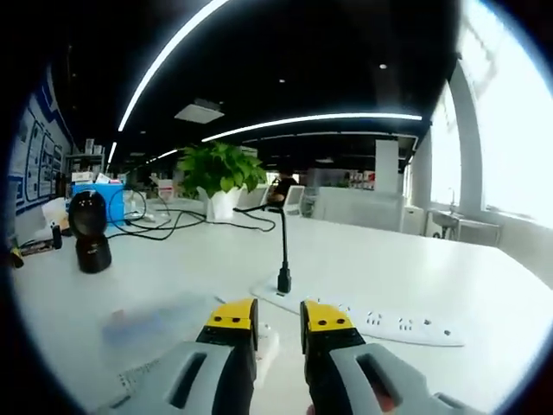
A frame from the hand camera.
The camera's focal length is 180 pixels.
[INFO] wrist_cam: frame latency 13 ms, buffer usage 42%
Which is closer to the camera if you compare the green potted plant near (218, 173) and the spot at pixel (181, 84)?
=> the green potted plant near (218, 173)
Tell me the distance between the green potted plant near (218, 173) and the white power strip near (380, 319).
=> ~63.2cm
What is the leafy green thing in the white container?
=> A potted plant
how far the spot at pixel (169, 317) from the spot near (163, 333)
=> ~2.6cm
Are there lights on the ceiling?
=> Yes, there are
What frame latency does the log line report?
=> 13 ms
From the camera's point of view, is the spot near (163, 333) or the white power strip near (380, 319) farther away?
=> the white power strip
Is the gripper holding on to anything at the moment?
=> It doesn't appear to be holding anything, as its two fingers are apart with a gap between them.
